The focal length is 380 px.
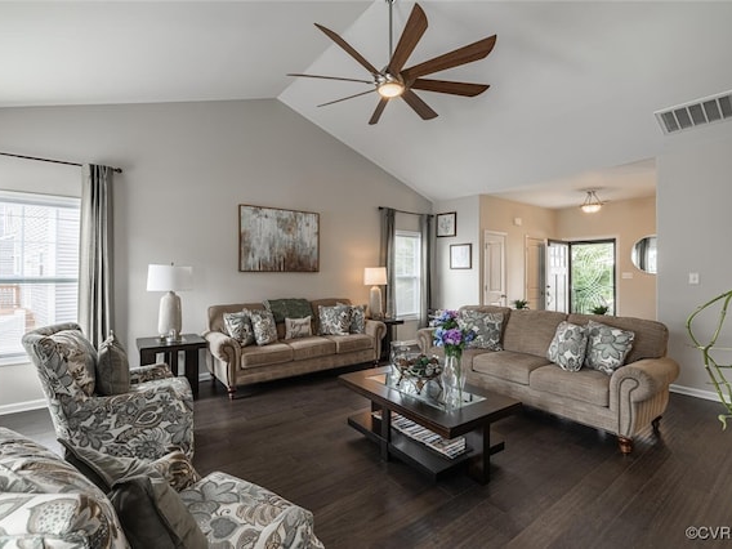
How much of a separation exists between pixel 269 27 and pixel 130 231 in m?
2.49

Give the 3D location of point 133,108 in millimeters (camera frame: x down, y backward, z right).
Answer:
(-1774, -3959, -2499)

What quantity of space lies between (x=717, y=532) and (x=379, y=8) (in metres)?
4.27

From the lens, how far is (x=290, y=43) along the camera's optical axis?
352cm

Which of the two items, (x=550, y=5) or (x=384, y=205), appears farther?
(x=384, y=205)

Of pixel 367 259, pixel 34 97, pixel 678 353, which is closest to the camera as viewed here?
pixel 34 97

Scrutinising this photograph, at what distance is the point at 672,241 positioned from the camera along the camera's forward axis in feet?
13.9

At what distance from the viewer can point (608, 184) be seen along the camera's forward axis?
218 inches

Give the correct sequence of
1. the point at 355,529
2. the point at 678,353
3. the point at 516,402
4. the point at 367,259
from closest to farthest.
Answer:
the point at 355,529 → the point at 516,402 → the point at 678,353 → the point at 367,259

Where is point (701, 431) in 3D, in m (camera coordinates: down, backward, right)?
(1.27, -3.16, 2.72)

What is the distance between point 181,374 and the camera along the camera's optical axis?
167 inches

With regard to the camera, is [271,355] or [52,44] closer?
[52,44]

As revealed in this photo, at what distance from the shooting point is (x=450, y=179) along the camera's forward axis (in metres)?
6.00

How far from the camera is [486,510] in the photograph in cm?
212

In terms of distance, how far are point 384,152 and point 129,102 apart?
3322 millimetres

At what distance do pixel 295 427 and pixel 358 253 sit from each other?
3185 millimetres

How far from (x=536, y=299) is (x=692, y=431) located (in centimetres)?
420

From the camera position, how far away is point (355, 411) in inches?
138

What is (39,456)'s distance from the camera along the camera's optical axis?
90 cm

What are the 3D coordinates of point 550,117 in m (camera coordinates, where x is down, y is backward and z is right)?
(-1.70, -4.17, 2.00)

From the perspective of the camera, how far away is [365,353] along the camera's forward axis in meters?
4.85

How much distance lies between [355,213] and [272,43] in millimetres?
2727

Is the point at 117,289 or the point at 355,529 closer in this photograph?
the point at 355,529
